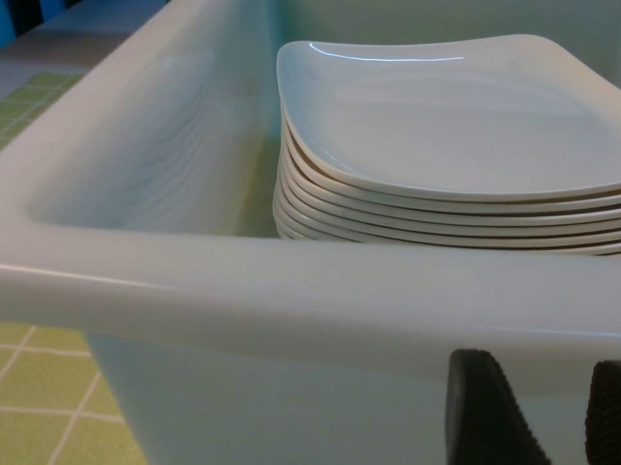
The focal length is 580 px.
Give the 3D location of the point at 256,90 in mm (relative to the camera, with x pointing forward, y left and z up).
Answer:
(435, 40, 105)

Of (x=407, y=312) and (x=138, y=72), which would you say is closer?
(x=407, y=312)

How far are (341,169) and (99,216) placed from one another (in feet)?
0.412

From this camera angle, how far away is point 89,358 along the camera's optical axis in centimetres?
31.5

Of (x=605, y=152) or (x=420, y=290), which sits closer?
(x=420, y=290)

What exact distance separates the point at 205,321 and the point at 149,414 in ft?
0.274

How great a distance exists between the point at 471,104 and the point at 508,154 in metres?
0.070

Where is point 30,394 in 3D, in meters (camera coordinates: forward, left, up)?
(0.296, 0.139, -0.081)

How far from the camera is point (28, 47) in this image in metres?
0.758

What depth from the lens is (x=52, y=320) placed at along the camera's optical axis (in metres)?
0.145

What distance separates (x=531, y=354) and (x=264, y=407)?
91mm

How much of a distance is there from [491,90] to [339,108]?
113 mm

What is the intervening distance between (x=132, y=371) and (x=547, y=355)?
0.125m

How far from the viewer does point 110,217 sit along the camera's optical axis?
0.682 ft

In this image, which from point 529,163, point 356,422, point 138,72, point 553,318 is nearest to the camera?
point 553,318

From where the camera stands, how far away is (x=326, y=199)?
300 millimetres

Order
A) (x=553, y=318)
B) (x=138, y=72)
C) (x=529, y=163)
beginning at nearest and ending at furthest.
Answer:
(x=553, y=318)
(x=138, y=72)
(x=529, y=163)

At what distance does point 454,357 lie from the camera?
11.6 cm

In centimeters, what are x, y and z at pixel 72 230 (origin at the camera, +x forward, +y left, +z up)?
(15.7, 6.3, 0.1)

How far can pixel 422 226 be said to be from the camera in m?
0.293

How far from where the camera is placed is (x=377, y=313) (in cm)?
12.7

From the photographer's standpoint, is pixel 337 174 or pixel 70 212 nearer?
pixel 70 212

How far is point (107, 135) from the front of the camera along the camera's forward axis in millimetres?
217
